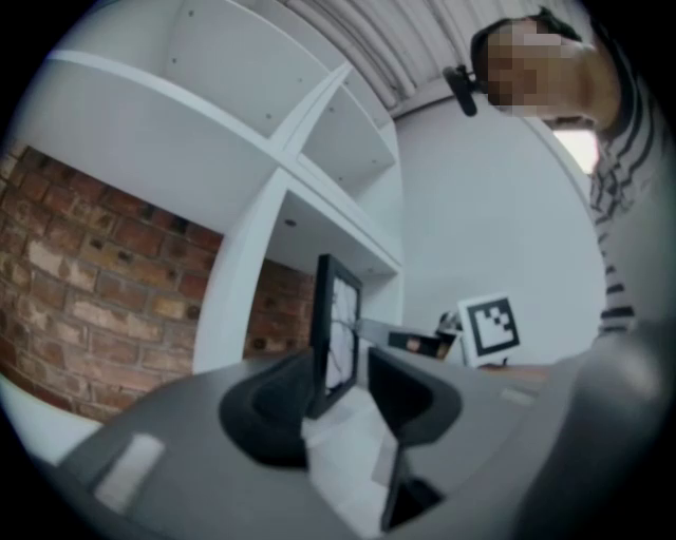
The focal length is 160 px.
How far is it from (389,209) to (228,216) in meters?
0.33

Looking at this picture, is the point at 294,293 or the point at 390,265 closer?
the point at 390,265

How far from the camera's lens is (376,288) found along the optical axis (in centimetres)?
33.1

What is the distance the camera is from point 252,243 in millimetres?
99

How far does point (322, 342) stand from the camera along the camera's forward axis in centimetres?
13.0

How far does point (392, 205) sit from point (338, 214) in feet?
0.81

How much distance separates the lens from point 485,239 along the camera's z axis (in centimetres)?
46.2

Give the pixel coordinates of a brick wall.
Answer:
(86, 274)

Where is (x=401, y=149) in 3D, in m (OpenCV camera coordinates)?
(0.387, -0.751, 0.825)

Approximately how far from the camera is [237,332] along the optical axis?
0.282ft

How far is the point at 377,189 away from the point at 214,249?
0.43m

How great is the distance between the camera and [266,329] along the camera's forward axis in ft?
1.26

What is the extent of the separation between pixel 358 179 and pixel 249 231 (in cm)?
44.9

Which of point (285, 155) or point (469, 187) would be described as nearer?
point (285, 155)

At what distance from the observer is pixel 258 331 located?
369mm

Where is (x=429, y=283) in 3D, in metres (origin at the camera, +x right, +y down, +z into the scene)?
(0.335, 0.054, 0.552)

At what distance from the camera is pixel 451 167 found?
1.992 feet
